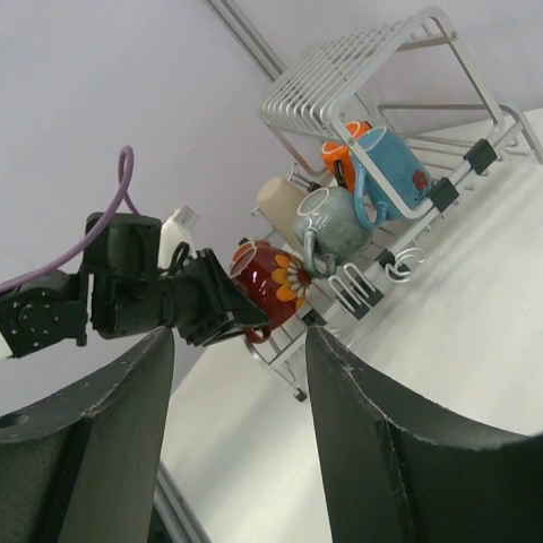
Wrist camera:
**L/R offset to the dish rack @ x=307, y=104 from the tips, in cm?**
right 7 cm

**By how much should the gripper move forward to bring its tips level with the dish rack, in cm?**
41 cm

